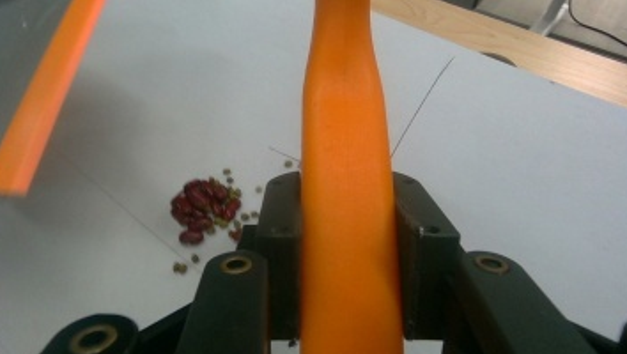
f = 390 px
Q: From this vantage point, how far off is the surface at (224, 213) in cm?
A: Approx. 24 cm
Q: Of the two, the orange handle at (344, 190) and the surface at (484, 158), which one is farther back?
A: The surface at (484, 158)
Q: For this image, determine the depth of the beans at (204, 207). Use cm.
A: Approx. 24 cm
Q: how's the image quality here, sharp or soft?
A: A bit soft and grainy
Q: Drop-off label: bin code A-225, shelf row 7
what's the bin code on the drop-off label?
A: A-225
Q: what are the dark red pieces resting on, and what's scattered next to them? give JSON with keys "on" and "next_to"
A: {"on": "white surface", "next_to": "small greenish beans"}
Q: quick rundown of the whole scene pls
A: A black gripper is holding a long orange handle-like object over a white surface. Dark red beans sit in a small pile with smaller greenish ones scattered around them. A grey piece with an orange edge shows at the upper left, and a wooden edge runs along the upper right.
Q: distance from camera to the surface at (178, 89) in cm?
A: Approx. 31 cm
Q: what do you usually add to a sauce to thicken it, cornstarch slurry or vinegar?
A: Cornstarch slurry
